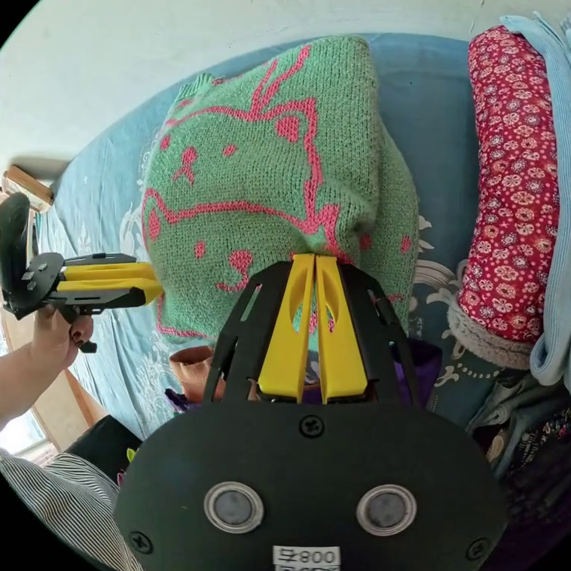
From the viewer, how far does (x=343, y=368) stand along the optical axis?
66 millimetres

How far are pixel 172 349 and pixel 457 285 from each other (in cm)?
39.6

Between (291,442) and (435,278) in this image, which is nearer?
(291,442)

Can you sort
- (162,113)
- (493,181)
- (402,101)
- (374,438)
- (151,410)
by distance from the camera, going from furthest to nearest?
1. (151,410)
2. (162,113)
3. (402,101)
4. (493,181)
5. (374,438)

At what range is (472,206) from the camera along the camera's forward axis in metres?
0.138

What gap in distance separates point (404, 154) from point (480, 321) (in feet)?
0.521

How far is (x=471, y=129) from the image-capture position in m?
0.116

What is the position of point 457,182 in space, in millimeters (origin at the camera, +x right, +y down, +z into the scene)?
(160, -94, 138)

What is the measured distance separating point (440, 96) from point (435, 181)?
10.3 cm

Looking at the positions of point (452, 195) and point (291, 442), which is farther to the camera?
point (452, 195)

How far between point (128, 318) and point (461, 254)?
52.7 centimetres

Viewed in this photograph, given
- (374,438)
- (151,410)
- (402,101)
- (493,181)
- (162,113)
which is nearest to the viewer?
(374,438)

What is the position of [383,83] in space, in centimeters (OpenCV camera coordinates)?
(9.6, -21.0, 13.8)

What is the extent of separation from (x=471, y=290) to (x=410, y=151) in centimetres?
13.7

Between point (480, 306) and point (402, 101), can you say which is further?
point (402, 101)

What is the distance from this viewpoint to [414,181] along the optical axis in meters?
0.153

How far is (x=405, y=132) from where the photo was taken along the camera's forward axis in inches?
5.72

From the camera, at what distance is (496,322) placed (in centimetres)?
9.3

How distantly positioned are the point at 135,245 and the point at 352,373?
387 millimetres

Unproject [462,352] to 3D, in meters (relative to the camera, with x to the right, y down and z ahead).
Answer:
(0.185, 0.078, 0.167)

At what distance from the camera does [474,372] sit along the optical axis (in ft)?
0.540

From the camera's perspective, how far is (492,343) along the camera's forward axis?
3.71 inches

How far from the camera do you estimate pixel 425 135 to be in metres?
0.139
